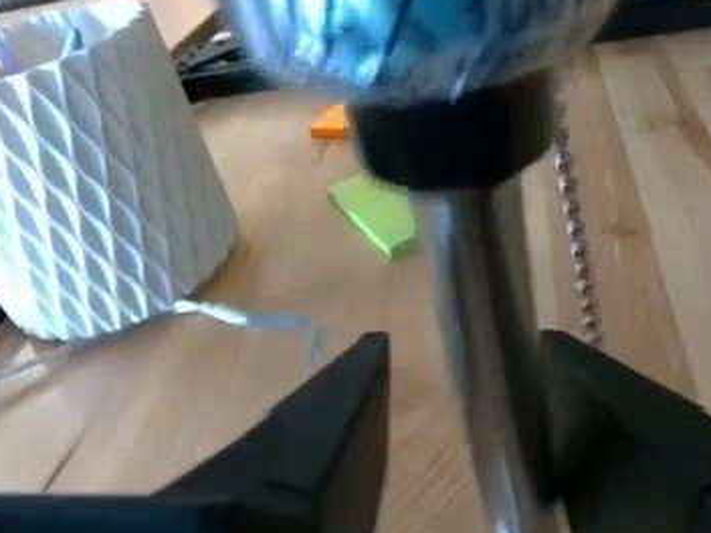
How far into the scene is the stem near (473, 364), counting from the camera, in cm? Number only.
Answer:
7.8
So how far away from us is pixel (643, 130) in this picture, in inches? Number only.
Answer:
13.4
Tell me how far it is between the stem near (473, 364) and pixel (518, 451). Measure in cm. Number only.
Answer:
1.4
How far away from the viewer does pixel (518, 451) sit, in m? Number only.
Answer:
0.083
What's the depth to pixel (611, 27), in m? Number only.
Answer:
0.441
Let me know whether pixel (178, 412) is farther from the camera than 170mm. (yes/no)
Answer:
Yes.
